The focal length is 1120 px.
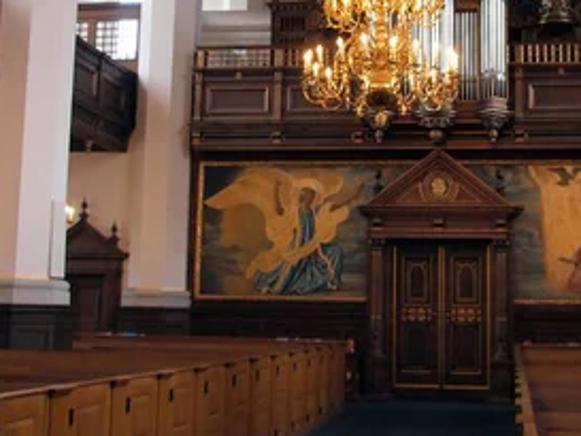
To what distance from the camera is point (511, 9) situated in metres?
17.2

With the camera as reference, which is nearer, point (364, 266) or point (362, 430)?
point (362, 430)

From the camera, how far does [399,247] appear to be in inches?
659

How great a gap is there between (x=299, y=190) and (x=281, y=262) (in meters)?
1.11

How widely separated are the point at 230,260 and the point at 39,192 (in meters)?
5.71

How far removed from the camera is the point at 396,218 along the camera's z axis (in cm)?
1654

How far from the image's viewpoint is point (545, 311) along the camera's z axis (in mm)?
16105

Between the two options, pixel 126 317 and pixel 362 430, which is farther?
pixel 126 317

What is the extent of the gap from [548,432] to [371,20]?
762cm

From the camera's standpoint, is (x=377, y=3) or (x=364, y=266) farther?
(x=364, y=266)

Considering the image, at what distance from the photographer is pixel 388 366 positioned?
16565mm

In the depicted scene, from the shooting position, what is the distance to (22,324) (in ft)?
36.9

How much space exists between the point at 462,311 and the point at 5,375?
1014cm

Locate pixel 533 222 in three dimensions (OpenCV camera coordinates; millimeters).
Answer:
(3539, 65, 16261)

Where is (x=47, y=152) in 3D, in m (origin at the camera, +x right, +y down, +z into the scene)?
(-2.49, -0.69, 11.70)

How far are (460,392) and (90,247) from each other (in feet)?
19.9

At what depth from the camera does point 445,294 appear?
16605mm

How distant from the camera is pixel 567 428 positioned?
16.5 feet

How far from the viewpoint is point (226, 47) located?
16959mm

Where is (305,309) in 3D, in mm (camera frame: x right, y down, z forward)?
(228, 1346, 16786)

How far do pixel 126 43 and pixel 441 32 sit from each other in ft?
20.1
